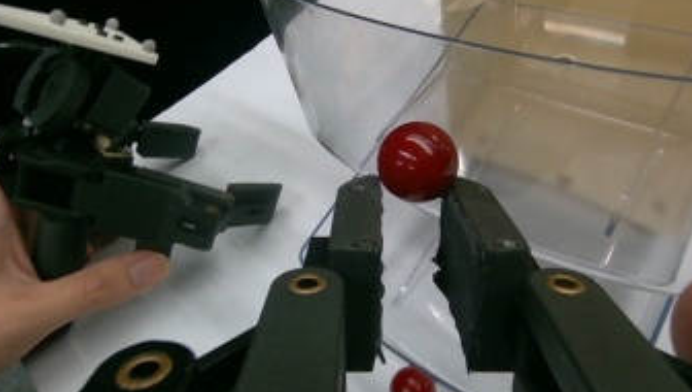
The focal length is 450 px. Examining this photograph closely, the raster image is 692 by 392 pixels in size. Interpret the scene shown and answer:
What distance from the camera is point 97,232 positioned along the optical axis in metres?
0.27

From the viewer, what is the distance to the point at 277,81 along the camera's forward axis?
372 millimetres

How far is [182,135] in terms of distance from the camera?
0.32 metres

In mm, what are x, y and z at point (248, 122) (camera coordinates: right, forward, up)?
(-74, 344, 56)

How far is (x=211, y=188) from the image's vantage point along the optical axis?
0.24 meters

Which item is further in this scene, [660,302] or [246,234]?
[246,234]

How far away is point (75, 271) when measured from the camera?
0.779ft

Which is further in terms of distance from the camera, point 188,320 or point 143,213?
point 188,320

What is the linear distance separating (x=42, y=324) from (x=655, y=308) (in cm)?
27.8

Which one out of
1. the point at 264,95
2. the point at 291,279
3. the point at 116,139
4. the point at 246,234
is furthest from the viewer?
the point at 264,95

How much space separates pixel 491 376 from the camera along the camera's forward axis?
0.19 meters

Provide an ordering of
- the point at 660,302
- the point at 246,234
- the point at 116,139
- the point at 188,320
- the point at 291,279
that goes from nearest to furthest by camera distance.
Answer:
the point at 291,279, the point at 660,302, the point at 116,139, the point at 188,320, the point at 246,234

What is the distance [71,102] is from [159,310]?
0.12 metres

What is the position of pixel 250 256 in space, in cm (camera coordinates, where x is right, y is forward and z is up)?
(-5.5, 26.4, -3.5)

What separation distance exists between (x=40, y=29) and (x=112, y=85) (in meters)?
0.03

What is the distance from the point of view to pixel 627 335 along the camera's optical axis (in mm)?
58

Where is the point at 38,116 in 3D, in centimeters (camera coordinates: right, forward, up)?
(-13.1, 19.8, 3.4)

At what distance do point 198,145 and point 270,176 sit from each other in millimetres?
75

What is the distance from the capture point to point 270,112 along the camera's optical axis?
34.7 cm

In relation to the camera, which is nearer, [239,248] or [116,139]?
[116,139]

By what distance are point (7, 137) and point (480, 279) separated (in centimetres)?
21.7

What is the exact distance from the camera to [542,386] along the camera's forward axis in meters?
0.07

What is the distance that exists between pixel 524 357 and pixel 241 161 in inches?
10.62
